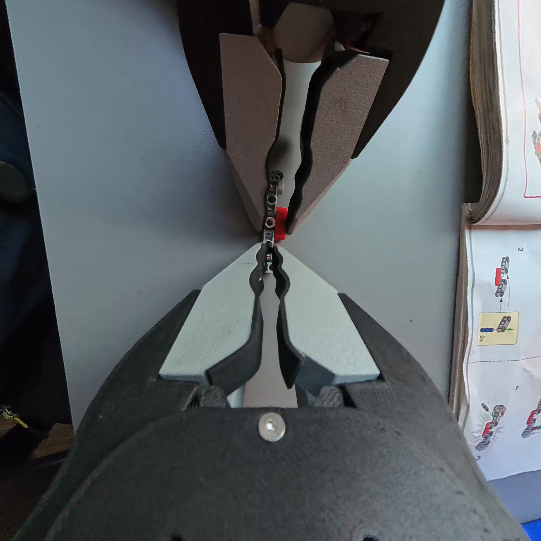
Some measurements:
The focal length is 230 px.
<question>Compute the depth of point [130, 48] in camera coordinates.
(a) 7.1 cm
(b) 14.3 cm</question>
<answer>b</answer>
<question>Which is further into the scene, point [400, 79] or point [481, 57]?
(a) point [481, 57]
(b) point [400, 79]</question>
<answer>a</answer>
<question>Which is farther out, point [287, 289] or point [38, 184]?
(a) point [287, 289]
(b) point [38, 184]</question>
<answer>b</answer>
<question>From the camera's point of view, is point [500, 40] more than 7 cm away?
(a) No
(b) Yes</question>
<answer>b</answer>
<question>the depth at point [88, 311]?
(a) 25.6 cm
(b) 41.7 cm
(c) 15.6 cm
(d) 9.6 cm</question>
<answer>c</answer>
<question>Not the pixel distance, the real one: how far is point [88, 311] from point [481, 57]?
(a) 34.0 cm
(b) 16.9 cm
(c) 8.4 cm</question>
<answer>a</answer>
